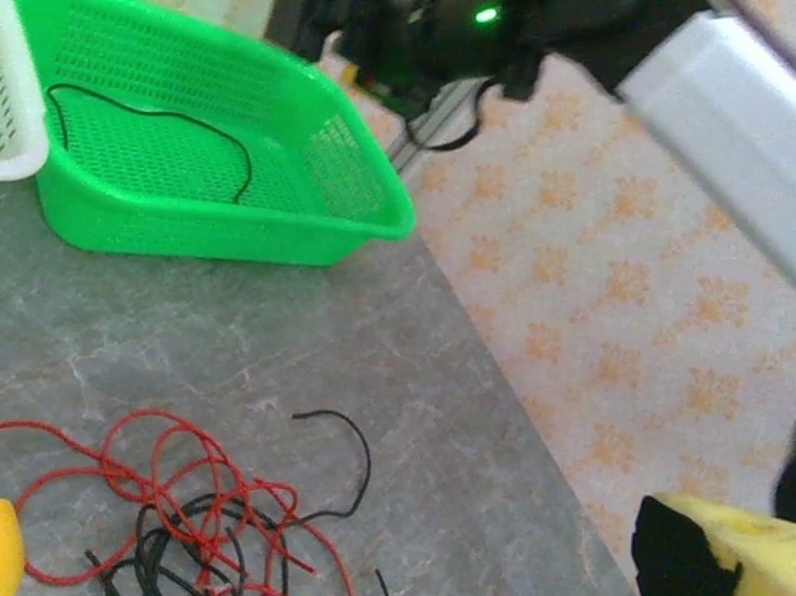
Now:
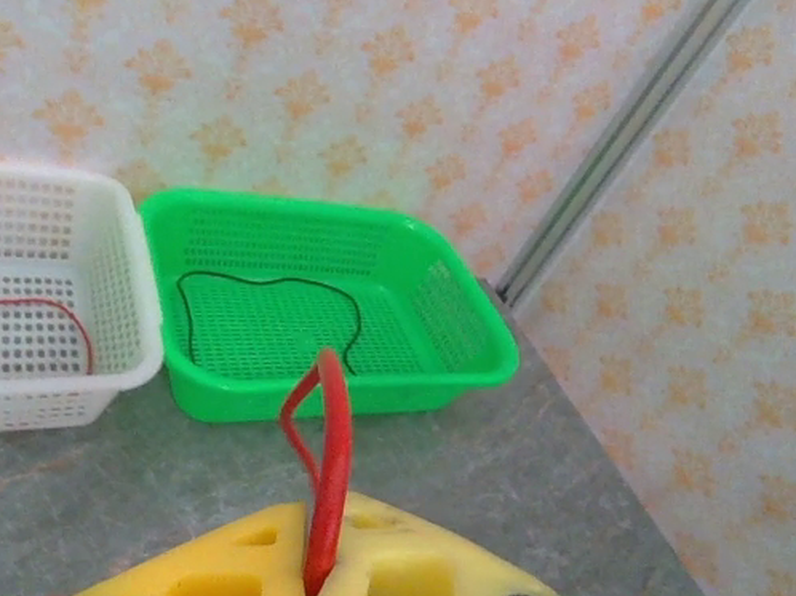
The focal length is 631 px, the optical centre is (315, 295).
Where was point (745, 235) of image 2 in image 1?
[623, 124]
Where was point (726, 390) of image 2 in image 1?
[584, 268]
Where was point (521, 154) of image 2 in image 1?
hidden
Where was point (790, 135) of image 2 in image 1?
hidden
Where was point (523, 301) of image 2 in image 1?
[404, 176]
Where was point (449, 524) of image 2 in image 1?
[339, 375]
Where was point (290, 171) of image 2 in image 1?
out of view
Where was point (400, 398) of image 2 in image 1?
[298, 246]
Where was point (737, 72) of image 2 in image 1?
out of view
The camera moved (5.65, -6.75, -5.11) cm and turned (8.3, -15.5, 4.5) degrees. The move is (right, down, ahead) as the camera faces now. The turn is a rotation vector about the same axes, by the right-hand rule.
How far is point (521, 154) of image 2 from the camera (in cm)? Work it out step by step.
Match in image 1: hidden, so can't triangulate
Depth by eye ≈ 77.8 cm
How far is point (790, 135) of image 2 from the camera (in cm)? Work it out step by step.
Match in image 1: hidden, so can't triangulate
Depth by eye ≈ 62.7 cm
